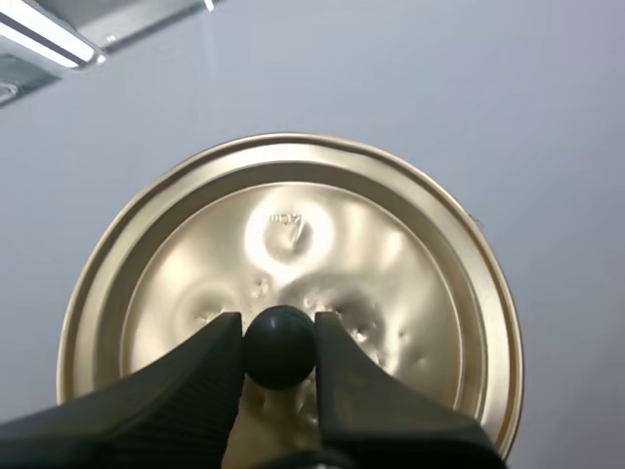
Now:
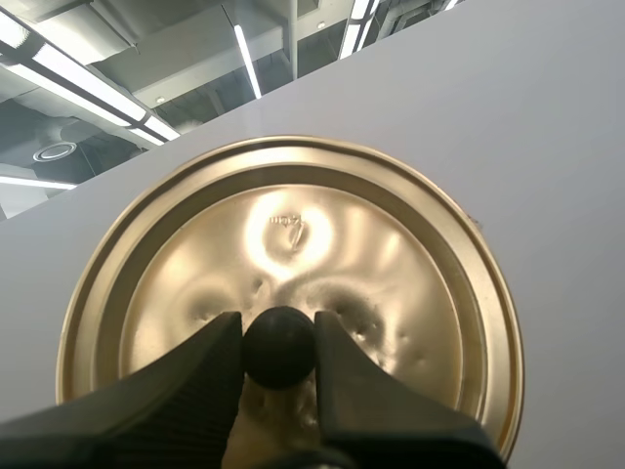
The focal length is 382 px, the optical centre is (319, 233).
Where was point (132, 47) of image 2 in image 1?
out of view
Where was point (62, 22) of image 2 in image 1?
out of view
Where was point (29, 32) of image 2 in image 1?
out of view
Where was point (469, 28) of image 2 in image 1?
out of view
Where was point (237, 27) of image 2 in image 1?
out of view
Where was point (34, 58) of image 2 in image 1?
out of view
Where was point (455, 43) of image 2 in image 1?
out of view
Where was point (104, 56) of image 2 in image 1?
out of view
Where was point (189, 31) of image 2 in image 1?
out of view
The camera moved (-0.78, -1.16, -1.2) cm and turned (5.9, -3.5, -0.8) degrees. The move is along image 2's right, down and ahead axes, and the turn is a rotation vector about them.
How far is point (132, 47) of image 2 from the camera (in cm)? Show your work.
Match in image 1: out of view, so can't triangulate
Estimated depth ≈ 41.3 cm
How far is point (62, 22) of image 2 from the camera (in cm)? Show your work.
Match in image 1: out of view, so can't triangulate
Estimated depth ≈ 39.0 cm
